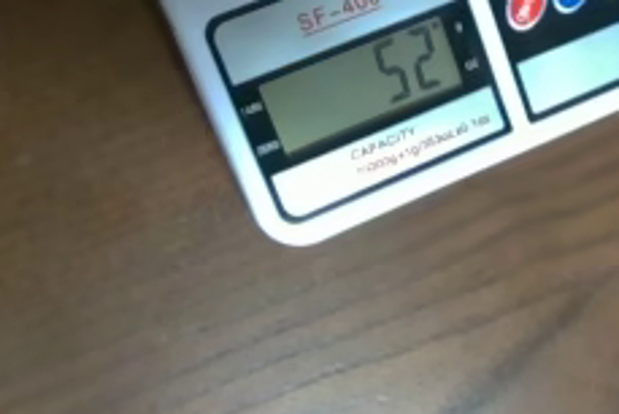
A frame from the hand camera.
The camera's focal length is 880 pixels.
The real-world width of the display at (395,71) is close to 1.9 cm.
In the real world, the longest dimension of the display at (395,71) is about 5.1 cm.
